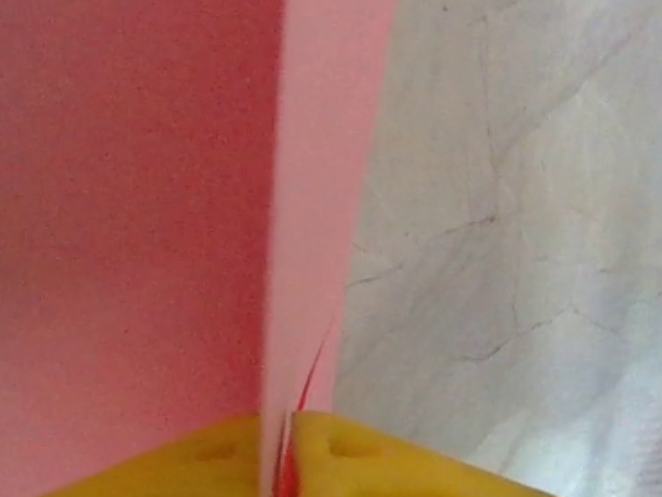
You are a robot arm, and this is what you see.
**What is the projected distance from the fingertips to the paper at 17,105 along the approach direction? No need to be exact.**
~2 cm

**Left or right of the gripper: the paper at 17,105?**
Left

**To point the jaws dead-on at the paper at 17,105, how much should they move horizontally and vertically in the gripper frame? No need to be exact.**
Left 3 cm, up 4 cm

